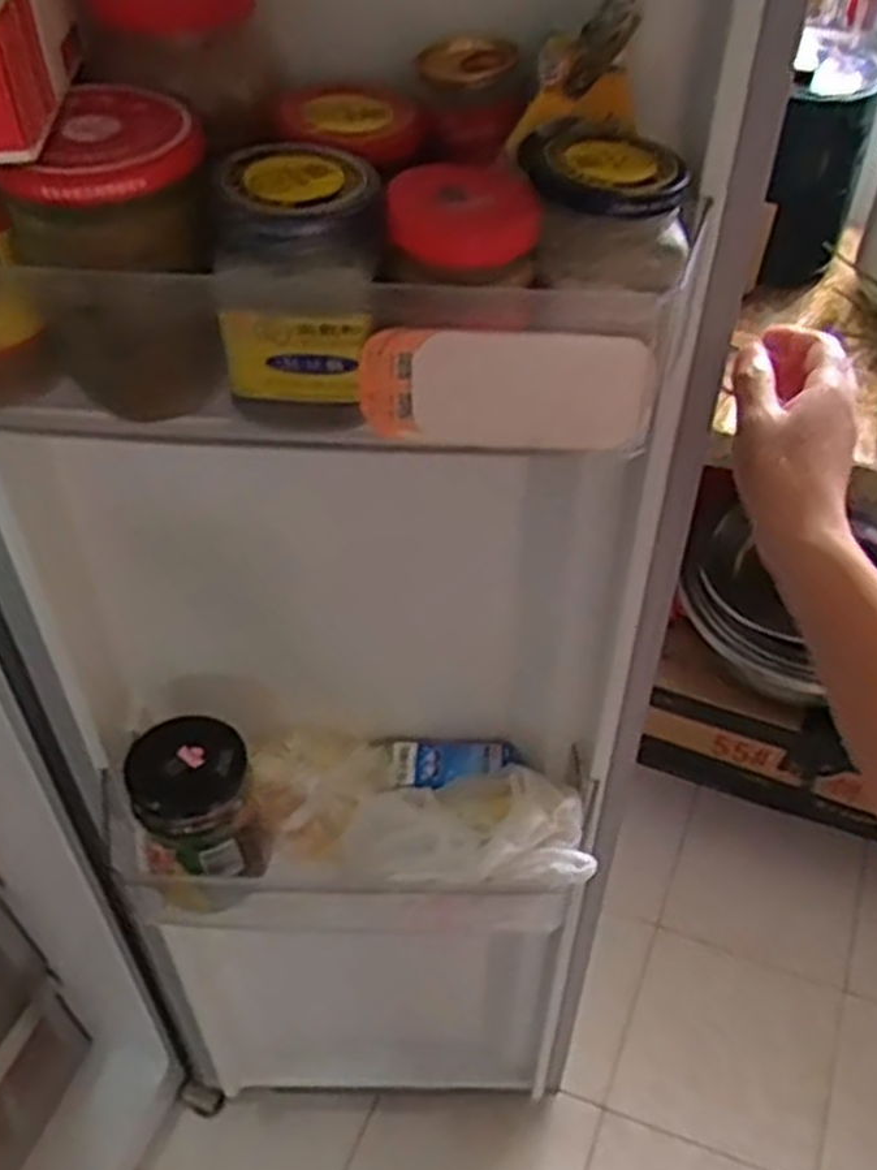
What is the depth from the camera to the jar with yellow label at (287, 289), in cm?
45.8
